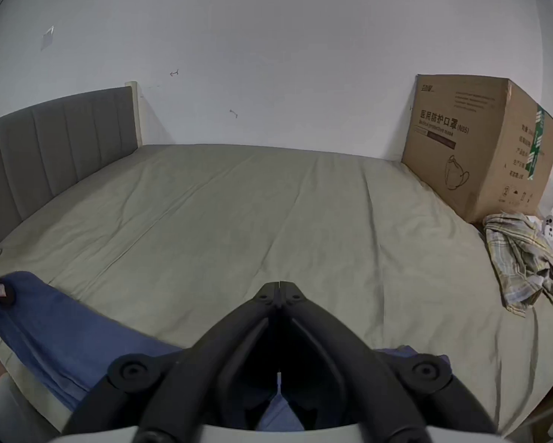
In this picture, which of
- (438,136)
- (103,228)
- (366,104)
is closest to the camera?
(103,228)

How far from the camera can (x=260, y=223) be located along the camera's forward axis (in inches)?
18.69

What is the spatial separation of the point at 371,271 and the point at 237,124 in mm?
922

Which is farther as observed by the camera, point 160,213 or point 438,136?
point 438,136

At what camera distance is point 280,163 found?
2.681 ft

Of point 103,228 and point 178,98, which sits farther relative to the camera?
point 178,98

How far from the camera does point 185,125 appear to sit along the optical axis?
985 millimetres

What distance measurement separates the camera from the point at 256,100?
90.5cm

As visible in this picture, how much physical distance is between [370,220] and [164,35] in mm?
1250

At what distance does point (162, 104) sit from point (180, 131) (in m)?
0.188

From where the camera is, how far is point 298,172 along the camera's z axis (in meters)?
0.748

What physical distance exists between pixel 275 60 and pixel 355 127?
1.680 feet

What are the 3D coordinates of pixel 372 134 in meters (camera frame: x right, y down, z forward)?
(0.498, -0.437, 0.961)

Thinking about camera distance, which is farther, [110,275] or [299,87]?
[299,87]

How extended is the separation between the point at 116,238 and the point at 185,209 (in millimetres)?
189

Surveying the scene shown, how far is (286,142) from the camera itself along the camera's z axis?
1019 millimetres

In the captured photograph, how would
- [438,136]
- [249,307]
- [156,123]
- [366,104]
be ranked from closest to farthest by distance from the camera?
[249,307]
[438,136]
[366,104]
[156,123]

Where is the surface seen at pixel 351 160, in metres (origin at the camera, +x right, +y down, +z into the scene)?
(0.348, -0.276, 0.914)

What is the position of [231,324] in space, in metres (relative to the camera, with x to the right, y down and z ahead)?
(-0.018, 0.041, 0.078)

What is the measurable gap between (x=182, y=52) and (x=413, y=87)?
3.933ft

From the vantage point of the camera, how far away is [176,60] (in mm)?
779

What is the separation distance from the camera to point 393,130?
36.76 inches

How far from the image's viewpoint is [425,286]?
331mm
